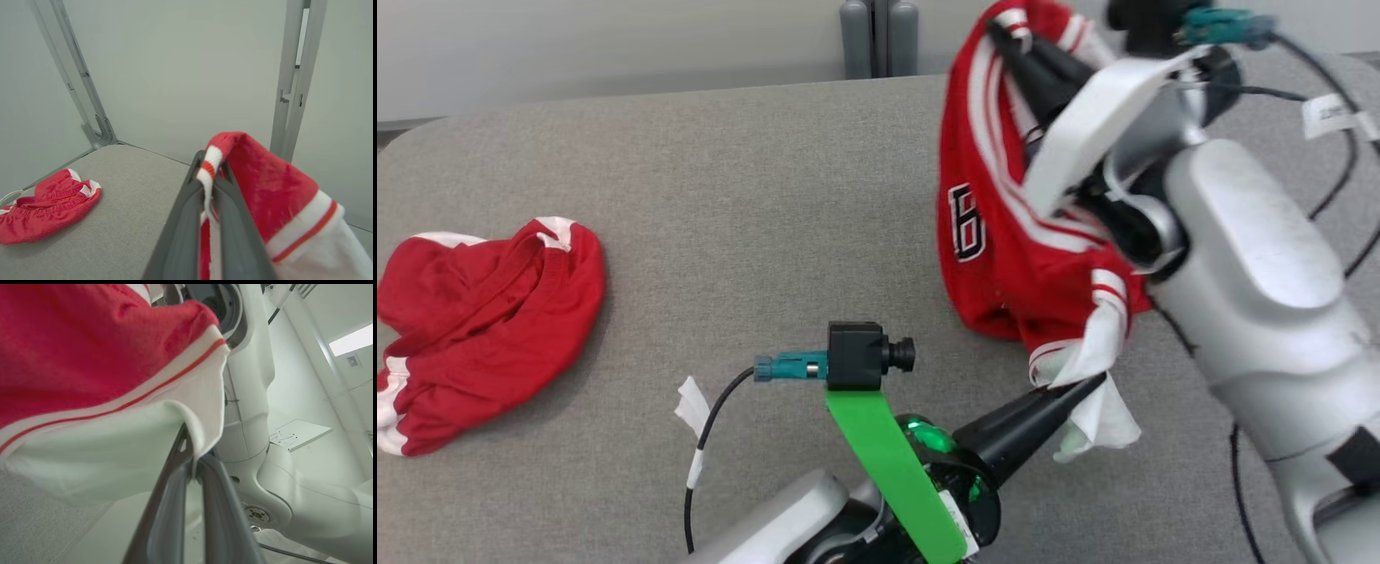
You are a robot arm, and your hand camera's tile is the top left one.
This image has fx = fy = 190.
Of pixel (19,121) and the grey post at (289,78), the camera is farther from pixel (19,121).
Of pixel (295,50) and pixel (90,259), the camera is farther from pixel (295,50).
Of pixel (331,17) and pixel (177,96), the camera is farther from pixel (177,96).
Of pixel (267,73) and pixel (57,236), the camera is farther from pixel (267,73).
